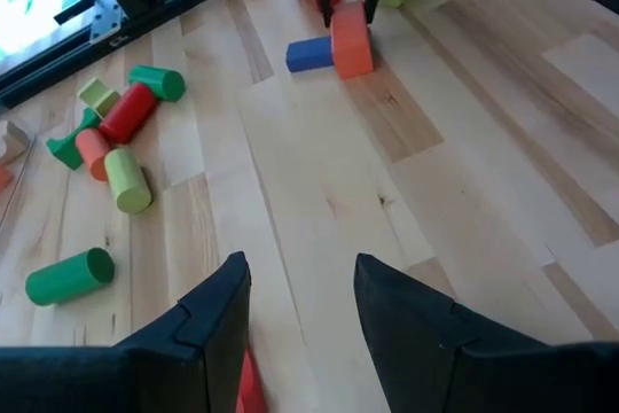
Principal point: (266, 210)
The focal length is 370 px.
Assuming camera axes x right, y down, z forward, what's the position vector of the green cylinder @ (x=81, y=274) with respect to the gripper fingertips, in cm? (-15.0, 3.0, 17.0)
